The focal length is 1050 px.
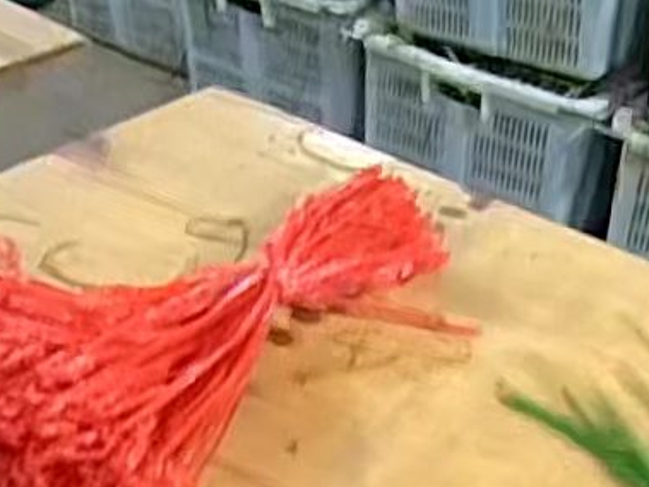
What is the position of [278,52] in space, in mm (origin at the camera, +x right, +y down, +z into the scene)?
(-90, -380, 2123)

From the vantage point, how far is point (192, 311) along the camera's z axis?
22.12 inches

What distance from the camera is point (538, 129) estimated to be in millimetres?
1706

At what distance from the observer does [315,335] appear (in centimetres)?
64.3

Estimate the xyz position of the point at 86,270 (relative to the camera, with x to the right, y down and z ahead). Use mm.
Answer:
(-152, 17, 697)

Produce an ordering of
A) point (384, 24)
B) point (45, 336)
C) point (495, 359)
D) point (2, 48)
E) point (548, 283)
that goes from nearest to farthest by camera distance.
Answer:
point (45, 336) < point (495, 359) < point (548, 283) < point (2, 48) < point (384, 24)

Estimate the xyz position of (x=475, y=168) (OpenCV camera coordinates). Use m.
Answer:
(0.258, -0.128, 1.793)

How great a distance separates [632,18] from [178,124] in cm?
92.5

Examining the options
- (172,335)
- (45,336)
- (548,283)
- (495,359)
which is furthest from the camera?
(548,283)

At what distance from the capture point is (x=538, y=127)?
5.596 feet

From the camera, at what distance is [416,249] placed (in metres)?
0.693

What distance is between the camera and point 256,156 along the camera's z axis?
83.8 centimetres

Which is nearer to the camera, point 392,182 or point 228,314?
point 228,314

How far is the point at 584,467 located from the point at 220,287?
22.1cm

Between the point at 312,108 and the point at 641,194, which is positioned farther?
the point at 312,108

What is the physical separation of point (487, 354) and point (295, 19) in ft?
4.935

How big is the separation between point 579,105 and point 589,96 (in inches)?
0.83

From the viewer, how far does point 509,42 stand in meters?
1.700

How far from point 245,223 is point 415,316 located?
157 millimetres

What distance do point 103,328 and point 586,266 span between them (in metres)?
0.340

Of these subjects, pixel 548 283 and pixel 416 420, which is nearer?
pixel 416 420

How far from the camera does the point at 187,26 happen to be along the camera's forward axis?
92.53 inches

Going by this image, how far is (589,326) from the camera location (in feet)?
2.135
